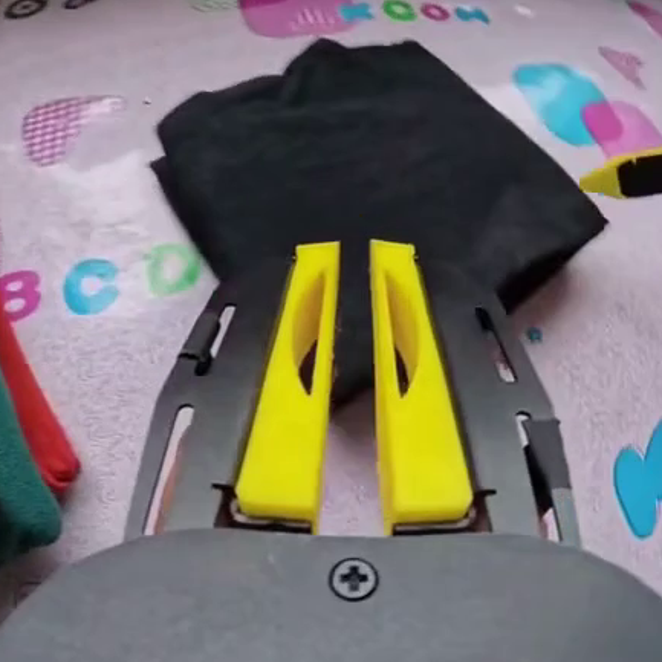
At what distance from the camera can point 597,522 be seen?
0.302m

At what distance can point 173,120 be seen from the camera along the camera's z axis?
0.951 ft

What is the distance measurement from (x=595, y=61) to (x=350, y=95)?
440 millimetres

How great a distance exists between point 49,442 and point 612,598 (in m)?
0.311

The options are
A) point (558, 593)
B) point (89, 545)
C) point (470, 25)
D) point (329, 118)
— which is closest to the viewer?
point (558, 593)

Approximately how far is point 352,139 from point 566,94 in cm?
34.5

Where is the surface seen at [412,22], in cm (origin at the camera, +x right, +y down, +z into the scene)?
(10.2, -38.2, 44.3)

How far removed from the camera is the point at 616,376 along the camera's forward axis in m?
0.340

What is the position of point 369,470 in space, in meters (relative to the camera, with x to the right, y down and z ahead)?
(0.026, 0.100, 0.303)

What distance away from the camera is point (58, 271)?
31.6 centimetres

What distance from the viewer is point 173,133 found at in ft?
0.948

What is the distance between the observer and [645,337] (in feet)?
1.164

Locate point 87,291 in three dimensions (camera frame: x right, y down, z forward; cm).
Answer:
(-19.5, -2.6, 31.5)

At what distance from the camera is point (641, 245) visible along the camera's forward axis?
0.385 m

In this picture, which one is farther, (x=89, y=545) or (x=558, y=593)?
(x=89, y=545)

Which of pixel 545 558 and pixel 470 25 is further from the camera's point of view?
pixel 470 25

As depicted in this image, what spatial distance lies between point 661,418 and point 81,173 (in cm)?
58.4

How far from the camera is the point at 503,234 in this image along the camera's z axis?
0.985 feet

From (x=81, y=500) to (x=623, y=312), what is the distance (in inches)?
18.99

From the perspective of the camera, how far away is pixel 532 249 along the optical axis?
29.9 cm

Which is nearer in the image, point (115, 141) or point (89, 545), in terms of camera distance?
point (89, 545)

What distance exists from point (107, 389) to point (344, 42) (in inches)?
16.92

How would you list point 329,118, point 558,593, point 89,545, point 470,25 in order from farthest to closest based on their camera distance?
1. point 470,25
2. point 329,118
3. point 89,545
4. point 558,593
